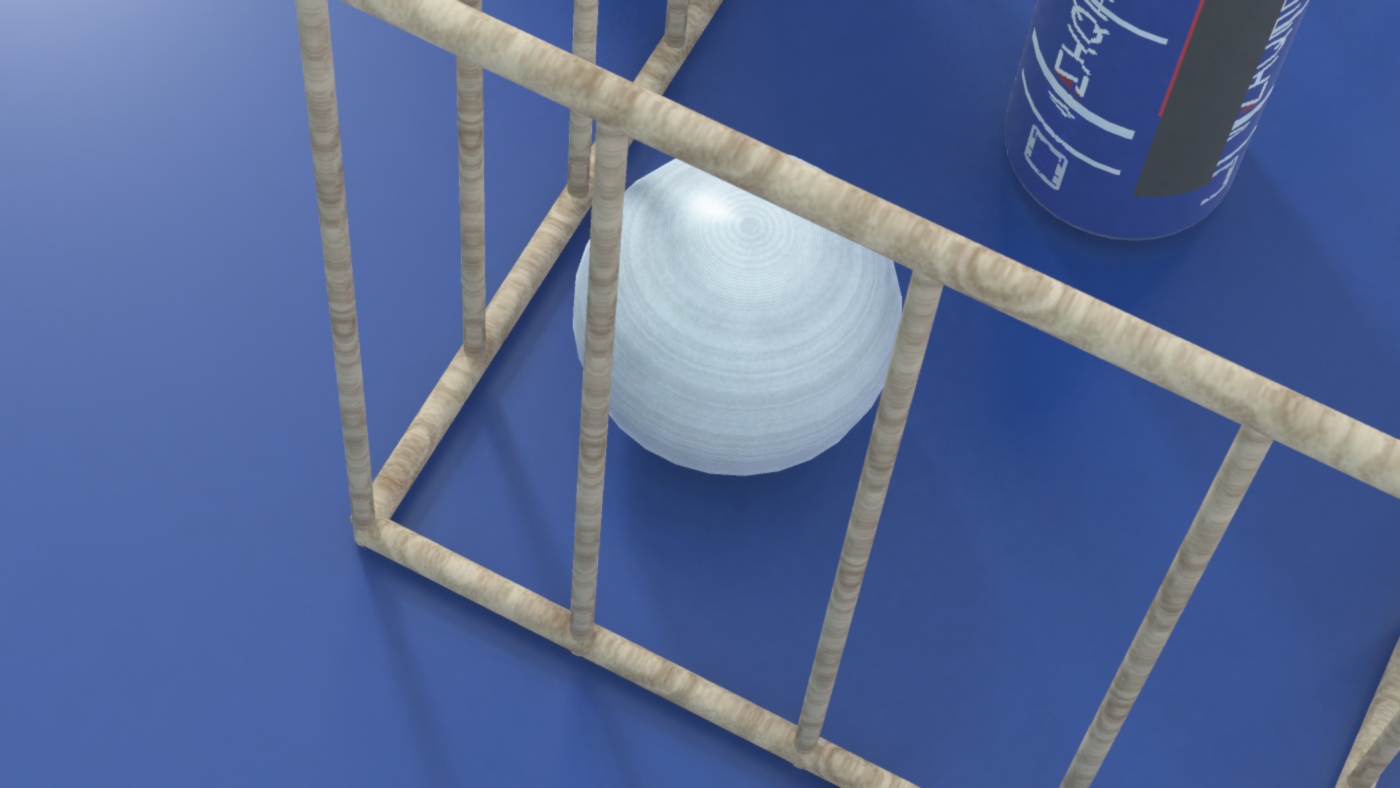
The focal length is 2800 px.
(1) distance camera the ball near (740,326)
Measure in m. Leave out the unit.
Solution: 0.535
(2) From where this photo was taken, how far away is the surface at (1144,606) in m? Leave out the unit.
Solution: 0.579
(3) What is the distance between the camera and the surface at (795,113) in m? Leave out the unit.
Solution: 0.632
